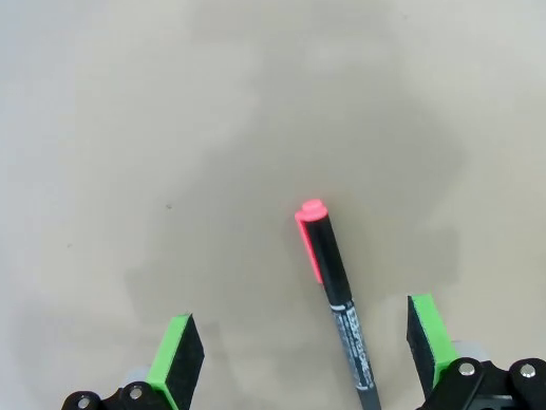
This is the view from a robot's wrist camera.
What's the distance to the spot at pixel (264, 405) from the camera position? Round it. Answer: About 8in
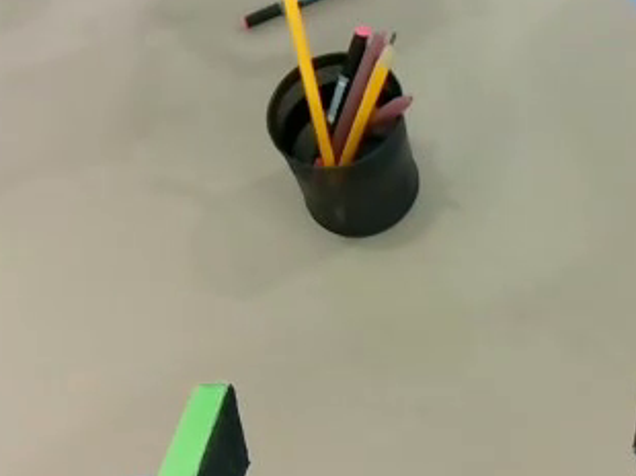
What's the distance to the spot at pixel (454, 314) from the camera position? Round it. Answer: About 18in
